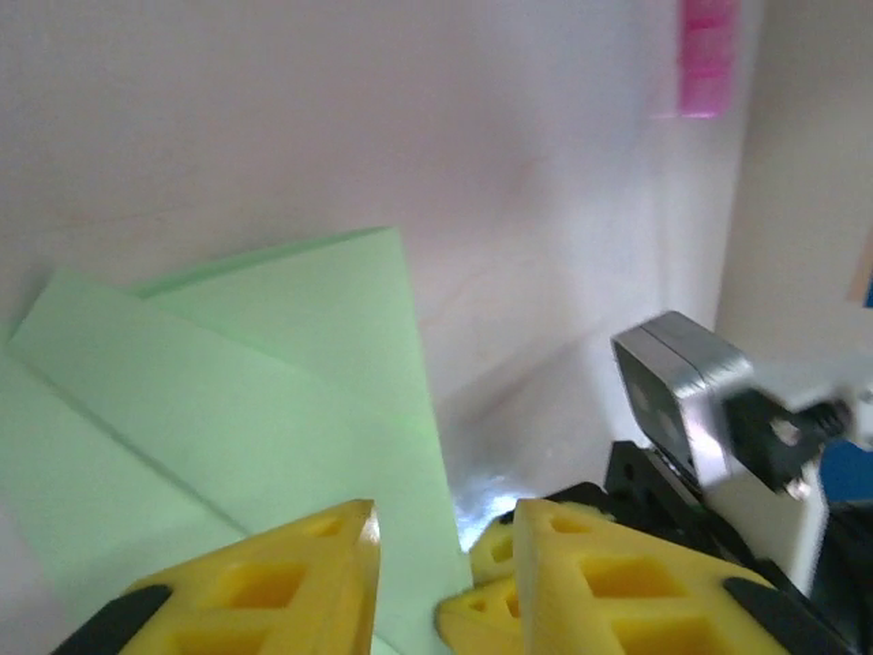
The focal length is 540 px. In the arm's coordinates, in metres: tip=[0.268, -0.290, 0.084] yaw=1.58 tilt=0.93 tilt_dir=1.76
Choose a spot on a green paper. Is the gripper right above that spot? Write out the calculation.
Green paper: at (277, 442)
Spot straight below the gripper: (229, 420)
Error right in the picture ≈ 0.013 m
Error up in the picture ≈ -0.011 m
Picture right, in the arm's axes = (cos(yaw), sin(yaw)) = (cos(1.58), sin(1.58)) = (-0.009, 1.000)
Picture up, in the arm's axes = (-sin(yaw), cos(yaw)) = (-1.000, -0.009)
Move = error right · picture right + error up · picture up = 0.013 · (-0.009, 1.000) + (-0.011) · (-1.000, -0.009) = (0.011, 0.013) m
New position = tip + move = (0.268, -0.290) + (0.011, 0.013) = (0.279, -0.277) m
Distance to move = √(0.011² + 0.013²) = 0.017 m
Lined up (within 0.02 m)? 0.017 < 0.02, so yes
